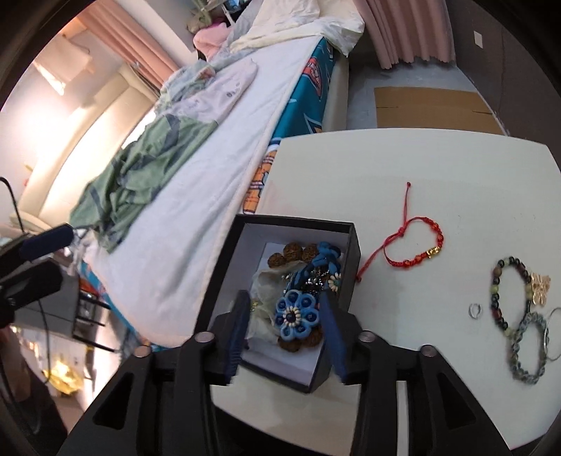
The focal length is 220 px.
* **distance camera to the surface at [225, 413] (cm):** 16.5
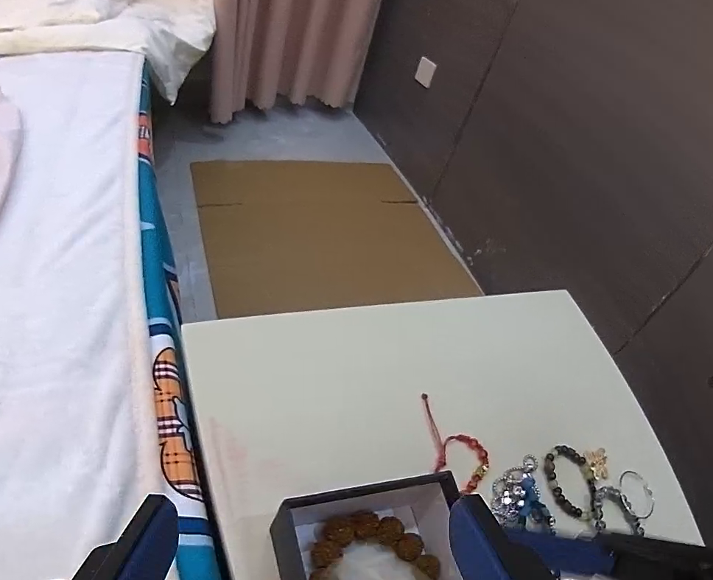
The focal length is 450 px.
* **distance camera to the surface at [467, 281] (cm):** 122.6
